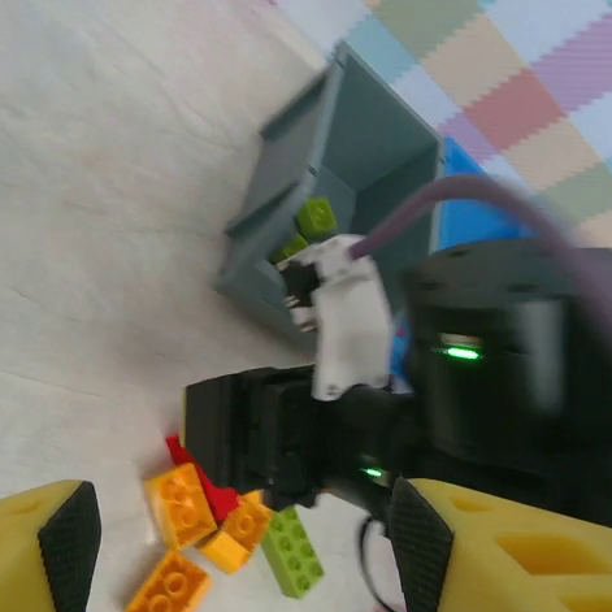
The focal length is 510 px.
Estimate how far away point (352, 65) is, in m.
0.465
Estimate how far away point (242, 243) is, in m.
0.425
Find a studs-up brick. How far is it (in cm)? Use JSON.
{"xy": [177, 499], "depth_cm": 34.3}
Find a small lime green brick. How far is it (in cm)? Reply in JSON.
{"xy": [287, 546], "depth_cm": 38.6}
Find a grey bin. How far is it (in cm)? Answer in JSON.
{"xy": [347, 143], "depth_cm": 54.0}
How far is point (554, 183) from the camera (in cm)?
70.1
